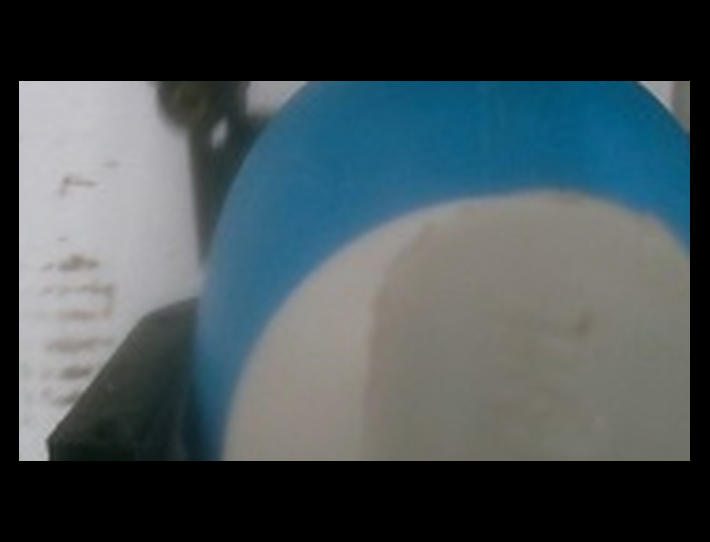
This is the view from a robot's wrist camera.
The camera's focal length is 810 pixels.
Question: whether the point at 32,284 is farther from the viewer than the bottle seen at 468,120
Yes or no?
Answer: Yes

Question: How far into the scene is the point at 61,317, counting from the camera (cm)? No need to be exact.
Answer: 34cm

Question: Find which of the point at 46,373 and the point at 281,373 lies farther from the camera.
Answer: The point at 46,373

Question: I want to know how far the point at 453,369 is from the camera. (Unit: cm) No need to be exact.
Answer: 6cm

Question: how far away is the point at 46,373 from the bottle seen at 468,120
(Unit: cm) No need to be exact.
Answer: 31cm

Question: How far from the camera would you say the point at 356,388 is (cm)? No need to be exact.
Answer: 6cm

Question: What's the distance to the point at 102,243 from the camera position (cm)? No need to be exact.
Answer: 34cm

